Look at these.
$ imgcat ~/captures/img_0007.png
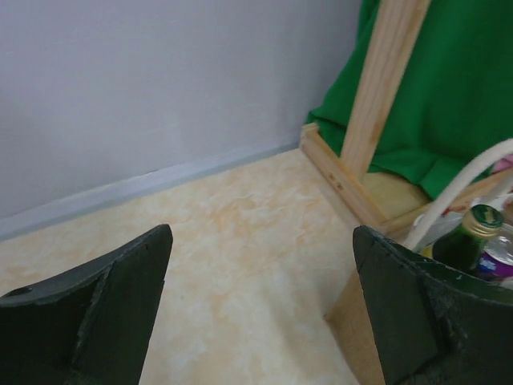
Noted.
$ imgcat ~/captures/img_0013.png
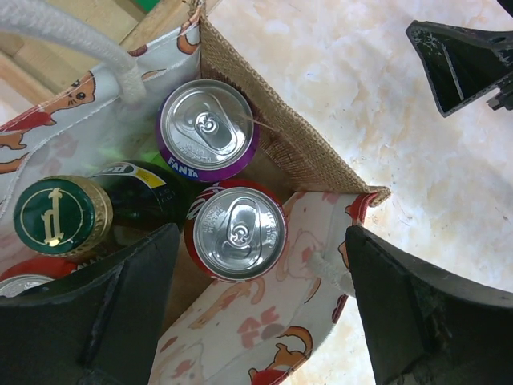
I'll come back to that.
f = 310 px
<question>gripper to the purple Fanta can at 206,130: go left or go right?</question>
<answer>left</answer>
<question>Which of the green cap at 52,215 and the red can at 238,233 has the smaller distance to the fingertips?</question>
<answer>the red can</answer>
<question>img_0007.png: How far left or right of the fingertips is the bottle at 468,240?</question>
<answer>7.2 in right</answer>
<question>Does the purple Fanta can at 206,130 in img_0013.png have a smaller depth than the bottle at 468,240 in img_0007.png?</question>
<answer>yes</answer>
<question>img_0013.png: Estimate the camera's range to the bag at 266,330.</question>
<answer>~7.3 in</answer>
